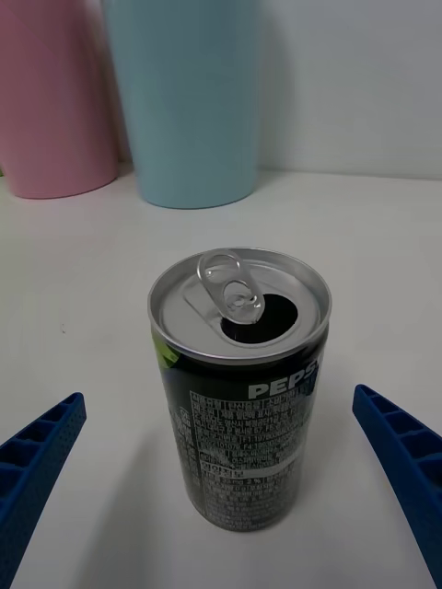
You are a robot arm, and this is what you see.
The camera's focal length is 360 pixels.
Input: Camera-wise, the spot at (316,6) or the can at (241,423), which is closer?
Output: The can at (241,423)
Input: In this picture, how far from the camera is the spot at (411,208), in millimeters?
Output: 383 millimeters
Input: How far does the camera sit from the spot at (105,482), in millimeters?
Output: 163 millimeters
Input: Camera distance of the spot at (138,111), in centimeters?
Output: 36.2 centimeters
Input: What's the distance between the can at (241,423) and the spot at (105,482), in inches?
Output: 4.0 inches
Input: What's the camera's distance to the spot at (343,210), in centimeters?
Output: 38.8 centimeters
